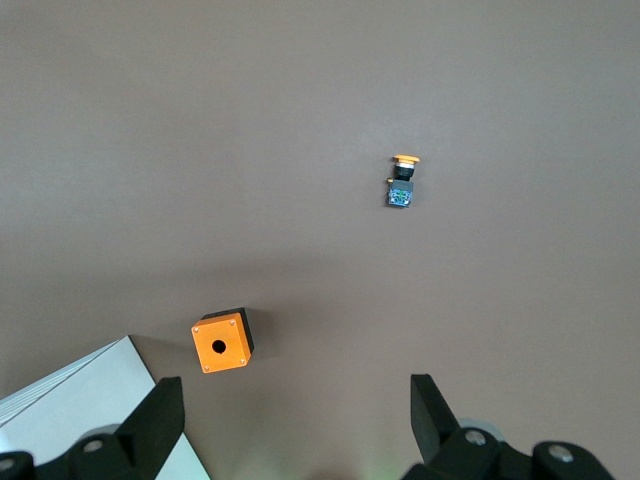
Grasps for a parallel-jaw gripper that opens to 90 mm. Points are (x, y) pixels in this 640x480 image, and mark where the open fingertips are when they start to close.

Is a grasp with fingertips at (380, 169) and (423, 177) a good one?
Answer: Yes

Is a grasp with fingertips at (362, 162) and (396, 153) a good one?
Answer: No

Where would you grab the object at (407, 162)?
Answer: [[384, 178], [417, 184]]

